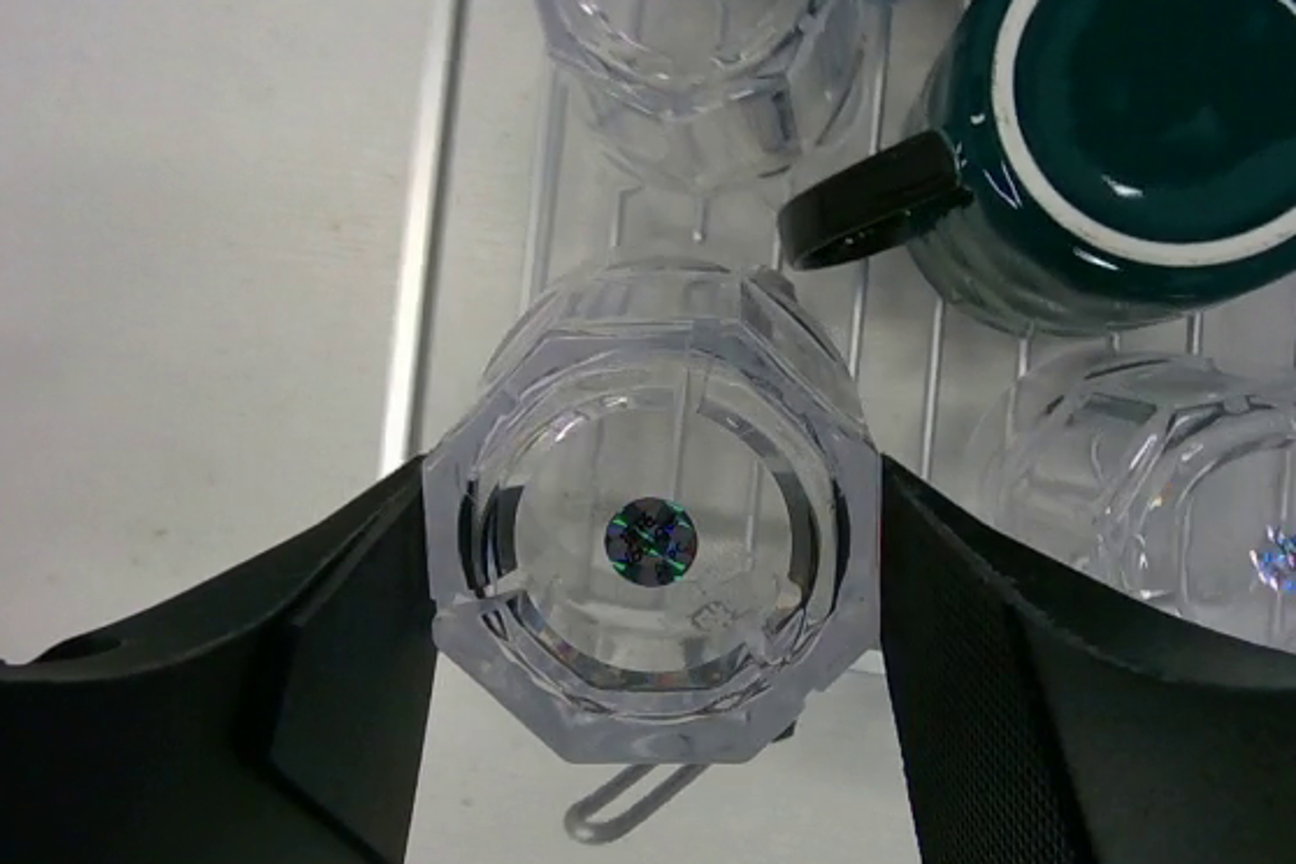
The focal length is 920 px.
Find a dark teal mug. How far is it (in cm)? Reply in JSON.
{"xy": [1148, 117], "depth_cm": 17.2}
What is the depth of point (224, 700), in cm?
7.0
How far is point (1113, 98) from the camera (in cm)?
17.3
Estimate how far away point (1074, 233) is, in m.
0.171
